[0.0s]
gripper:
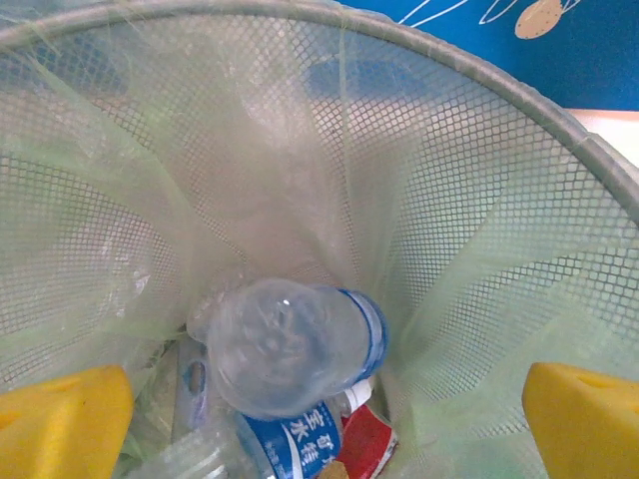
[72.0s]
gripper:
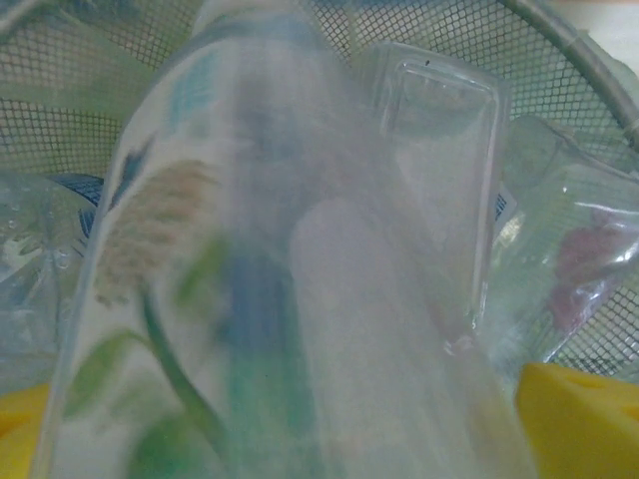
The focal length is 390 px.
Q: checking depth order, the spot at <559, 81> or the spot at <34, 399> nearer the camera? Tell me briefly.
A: The closer one is the spot at <34, 399>.
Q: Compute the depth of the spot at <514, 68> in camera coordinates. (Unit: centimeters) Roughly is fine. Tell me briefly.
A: The depth is 17 cm.
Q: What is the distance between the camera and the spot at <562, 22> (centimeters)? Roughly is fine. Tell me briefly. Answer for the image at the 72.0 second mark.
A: About 15 cm.
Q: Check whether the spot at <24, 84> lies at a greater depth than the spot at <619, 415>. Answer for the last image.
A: Yes.
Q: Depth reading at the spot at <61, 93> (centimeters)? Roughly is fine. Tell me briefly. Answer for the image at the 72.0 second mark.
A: That's 16 cm.
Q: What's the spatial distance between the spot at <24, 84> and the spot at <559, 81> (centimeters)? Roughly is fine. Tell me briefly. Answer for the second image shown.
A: Roughly 21 cm in a straight line.
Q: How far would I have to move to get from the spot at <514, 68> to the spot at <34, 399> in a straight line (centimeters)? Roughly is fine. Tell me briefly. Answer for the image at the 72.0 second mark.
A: Close to 20 cm.
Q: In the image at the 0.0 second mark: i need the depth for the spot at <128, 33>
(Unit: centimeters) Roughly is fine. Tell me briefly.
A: 15 cm from the camera.
